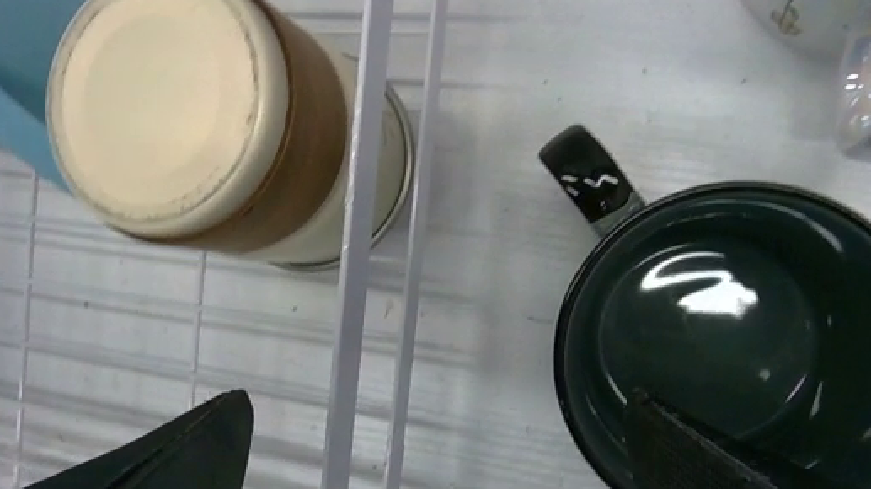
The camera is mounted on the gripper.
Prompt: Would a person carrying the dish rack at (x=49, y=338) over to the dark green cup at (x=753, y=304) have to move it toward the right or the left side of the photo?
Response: right

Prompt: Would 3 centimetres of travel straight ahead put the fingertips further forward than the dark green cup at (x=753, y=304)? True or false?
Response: false

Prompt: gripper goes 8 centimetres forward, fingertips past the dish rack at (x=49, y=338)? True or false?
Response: false

